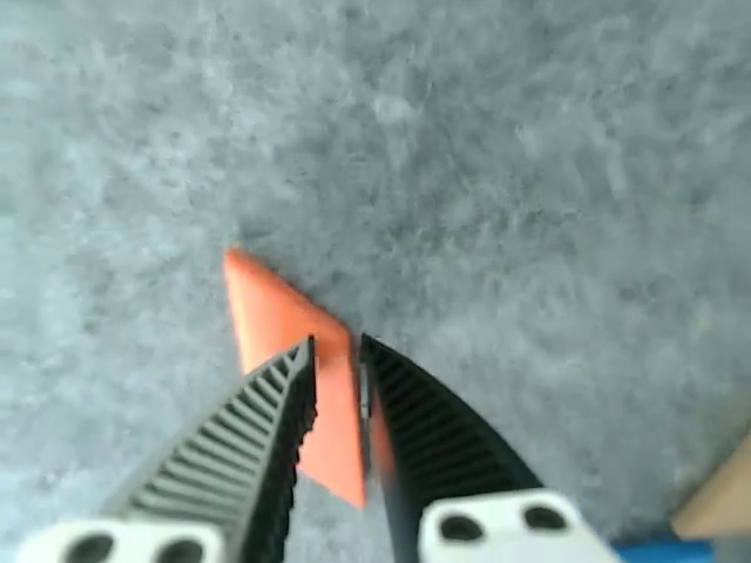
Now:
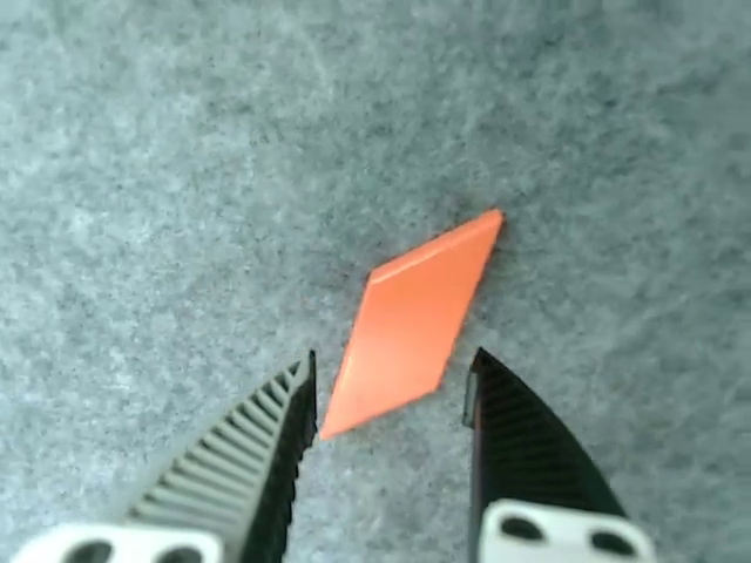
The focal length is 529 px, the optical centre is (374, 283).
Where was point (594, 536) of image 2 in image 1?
on the gripper
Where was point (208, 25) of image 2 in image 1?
out of view
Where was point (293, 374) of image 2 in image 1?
on the gripper
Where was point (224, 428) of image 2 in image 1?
on the gripper
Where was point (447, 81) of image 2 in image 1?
[57, 153]
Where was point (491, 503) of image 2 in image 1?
on the gripper
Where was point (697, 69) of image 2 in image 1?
[312, 129]
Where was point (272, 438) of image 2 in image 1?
on the gripper
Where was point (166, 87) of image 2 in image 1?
out of view
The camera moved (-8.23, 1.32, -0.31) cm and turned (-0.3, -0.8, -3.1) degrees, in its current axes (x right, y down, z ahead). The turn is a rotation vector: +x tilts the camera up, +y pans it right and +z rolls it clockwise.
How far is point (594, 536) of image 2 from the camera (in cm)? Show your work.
In image 1: it moves with the camera, so can't triangulate
Depth by eye ≈ 7.3 cm
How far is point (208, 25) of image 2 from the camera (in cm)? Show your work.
In image 1: out of view, so can't triangulate
Depth by eye ≈ 11.7 cm
